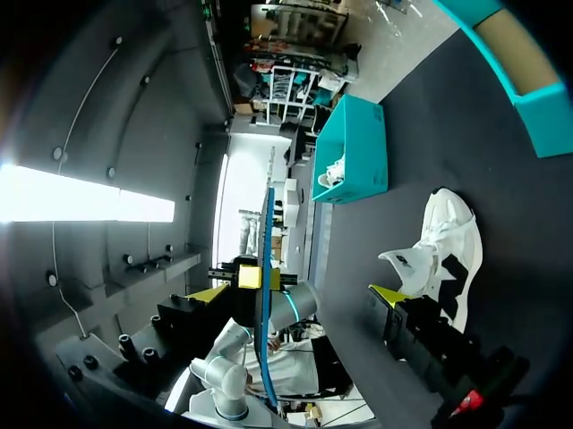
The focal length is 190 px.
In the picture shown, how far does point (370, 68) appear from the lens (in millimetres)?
1922

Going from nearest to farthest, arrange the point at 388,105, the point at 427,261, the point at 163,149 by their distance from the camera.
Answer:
the point at 427,261, the point at 388,105, the point at 163,149

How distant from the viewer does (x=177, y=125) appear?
10.127 feet

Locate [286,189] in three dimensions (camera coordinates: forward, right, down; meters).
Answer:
(2.544, -0.188, -0.423)

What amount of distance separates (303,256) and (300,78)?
3104 millimetres

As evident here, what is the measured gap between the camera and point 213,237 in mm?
4543

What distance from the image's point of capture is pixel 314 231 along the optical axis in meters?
1.375

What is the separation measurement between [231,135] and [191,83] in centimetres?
212.8

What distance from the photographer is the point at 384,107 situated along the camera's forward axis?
48.6cm

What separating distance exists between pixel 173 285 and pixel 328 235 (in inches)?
172.09

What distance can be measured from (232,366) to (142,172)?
345.0 cm

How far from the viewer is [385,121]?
49.0cm

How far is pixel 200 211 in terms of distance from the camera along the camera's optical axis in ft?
14.798

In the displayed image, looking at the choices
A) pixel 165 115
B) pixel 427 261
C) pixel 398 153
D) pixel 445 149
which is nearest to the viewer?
pixel 427 261

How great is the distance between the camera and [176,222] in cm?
383.2

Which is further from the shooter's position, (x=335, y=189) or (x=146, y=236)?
(x=146, y=236)

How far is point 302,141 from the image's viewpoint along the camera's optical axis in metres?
3.519

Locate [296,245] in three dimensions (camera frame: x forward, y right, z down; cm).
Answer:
(199.1, -4.2, 27.1)

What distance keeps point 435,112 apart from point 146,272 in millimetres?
3636

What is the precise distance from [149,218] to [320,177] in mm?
1997

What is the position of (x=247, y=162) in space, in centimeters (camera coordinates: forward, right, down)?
(470.1, -141.4, -153.8)

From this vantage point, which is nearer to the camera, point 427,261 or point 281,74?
point 427,261

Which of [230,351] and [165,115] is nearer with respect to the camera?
[230,351]
